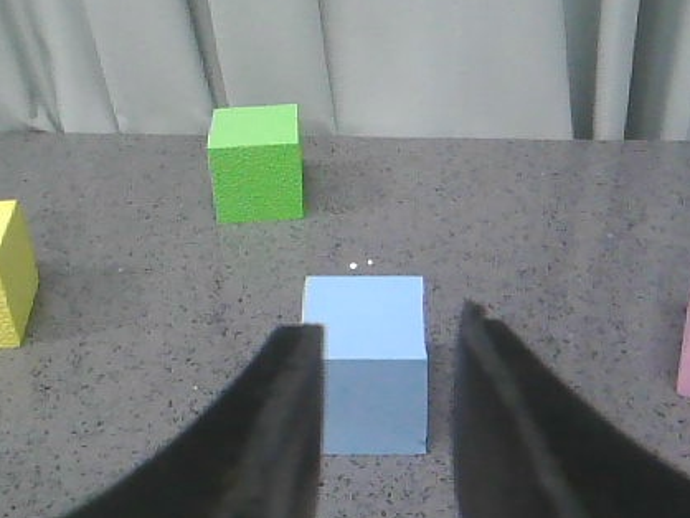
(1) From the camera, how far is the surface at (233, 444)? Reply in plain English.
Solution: Looks like 3.3 in.
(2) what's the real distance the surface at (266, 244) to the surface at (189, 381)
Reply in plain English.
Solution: The distance is about 5.1 in.
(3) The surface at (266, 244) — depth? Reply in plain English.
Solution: It's roughly 21.6 in from the lens.
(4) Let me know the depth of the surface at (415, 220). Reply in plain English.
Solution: Roughly 22.3 in from the viewpoint.
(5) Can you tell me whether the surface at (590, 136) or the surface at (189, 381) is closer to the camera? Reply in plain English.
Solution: The surface at (189, 381) is closest.
